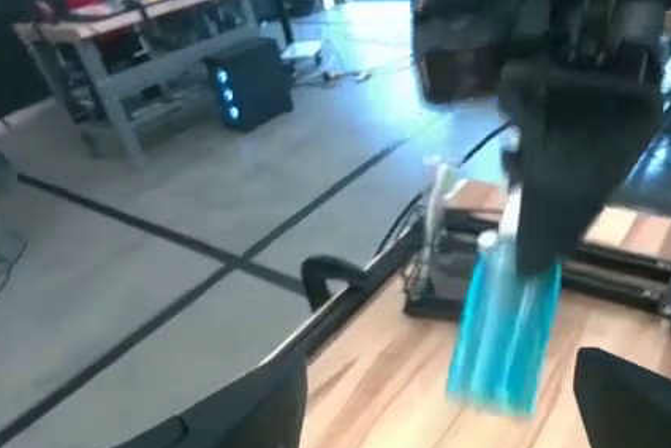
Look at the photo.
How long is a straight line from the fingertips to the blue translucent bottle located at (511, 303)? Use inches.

The gap is 3.8 inches.

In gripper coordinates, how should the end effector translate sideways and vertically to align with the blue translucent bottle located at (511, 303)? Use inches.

You'd move 1.3 inches right and 0.9 inches down.

